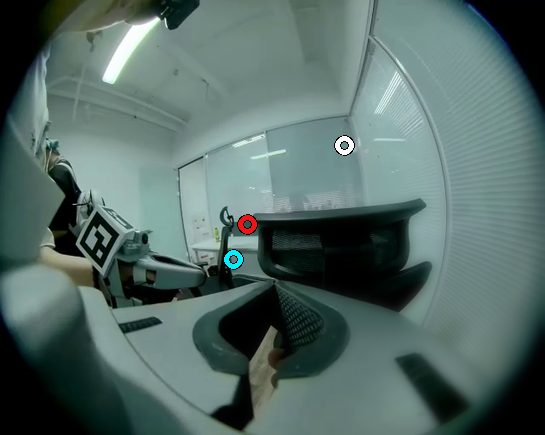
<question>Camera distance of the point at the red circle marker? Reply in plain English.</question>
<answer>As far as I can tell, the point at the red circle marker is 197cm from the camera.</answer>
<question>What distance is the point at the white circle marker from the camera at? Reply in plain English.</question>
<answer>From the viewpoint of this photo, the point at the white circle marker is 147cm away.</answer>
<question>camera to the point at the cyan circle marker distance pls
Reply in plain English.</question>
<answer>The estimated depth of the point at the cyan circle marker from the camera is 215cm.</answer>
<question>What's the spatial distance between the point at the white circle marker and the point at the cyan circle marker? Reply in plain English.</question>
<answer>A string stretched from the point at the white circle marker to the point at the cyan circle marker would measure 250cm.</answer>
